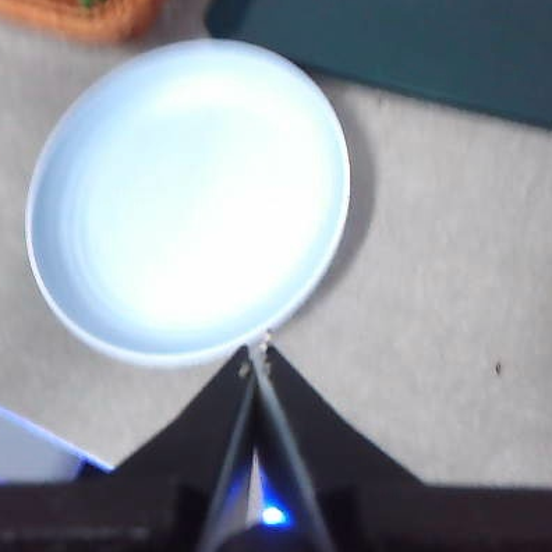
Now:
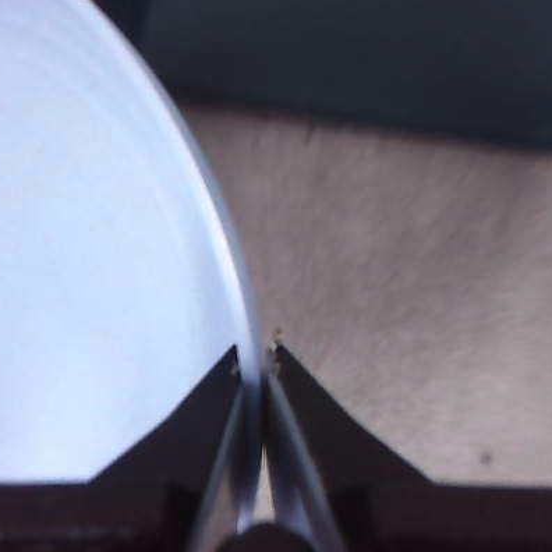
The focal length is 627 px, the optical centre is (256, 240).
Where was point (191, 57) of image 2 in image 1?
[288, 36]
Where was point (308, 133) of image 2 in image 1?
[379, 103]
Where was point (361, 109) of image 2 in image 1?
[427, 88]
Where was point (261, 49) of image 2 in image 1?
[348, 35]
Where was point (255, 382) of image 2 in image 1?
on the gripper
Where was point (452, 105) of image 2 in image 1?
[503, 91]
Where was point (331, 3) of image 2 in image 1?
[410, 6]
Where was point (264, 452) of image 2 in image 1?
on the gripper
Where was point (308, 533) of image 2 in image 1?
on the gripper
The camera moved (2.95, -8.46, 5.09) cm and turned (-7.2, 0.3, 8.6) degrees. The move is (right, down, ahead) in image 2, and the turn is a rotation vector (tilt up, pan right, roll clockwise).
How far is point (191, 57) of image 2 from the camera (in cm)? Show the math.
In image 1: (288, 36)
Lens distortion: small
Without the rotation = (288, 36) rotated by (7.2, -0.3, -8.6) degrees = (248, -57)
Parallax in y = -57 − 57 = -114 px
Pixels from centre = -57 − 240 = -297 px
Depth = (focal length × move down − pixels from centre × move ahead) / parallax = (627 × (-8.46) − (-297) × 5.09) / (-114) = (-5304.42 − (-1511.73)) / (-114) = -3792.69 / (-114) = 33.3 cm
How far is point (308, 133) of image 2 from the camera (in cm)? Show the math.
In image 1: (379, 103)
Lens distortion: small
Without the rotation = (379, 103) rotated by (7.2, -0.3, -8.6) degrees = (352, 1)
Parallax in y = 1 − 133 = -132 px
Pixels from centre = 1 − 240 = -239 px
Depth = (focal length × move down − pixels from centre × move ahead) / parallax = (627 × (-8.46) − (-239) × 5.09) / (-132) = (-5304.42 − (-1216.51)) / (-132) = -4087.91 / (-132) = 31.0 cm
